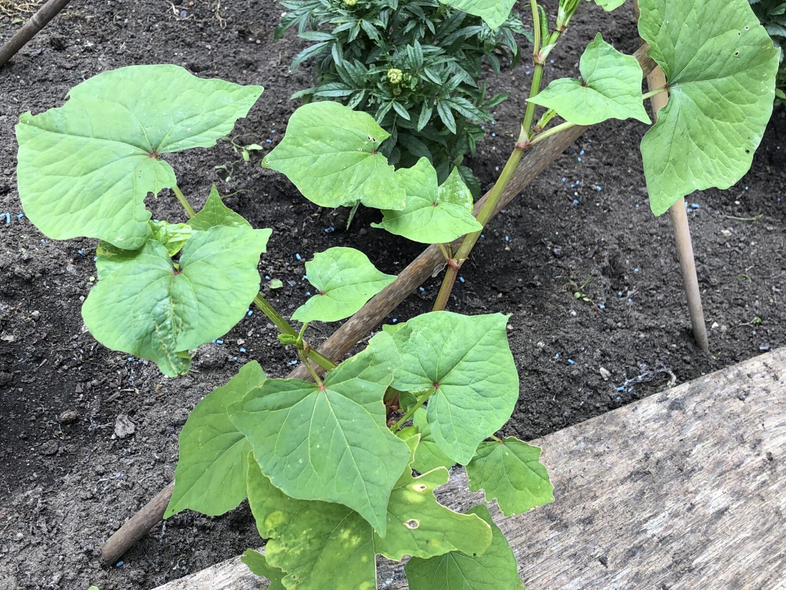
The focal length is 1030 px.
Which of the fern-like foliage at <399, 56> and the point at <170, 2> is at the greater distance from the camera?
The point at <170, 2>
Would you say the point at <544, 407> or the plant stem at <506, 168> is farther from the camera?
The point at <544, 407>
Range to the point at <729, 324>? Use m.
1.109 m
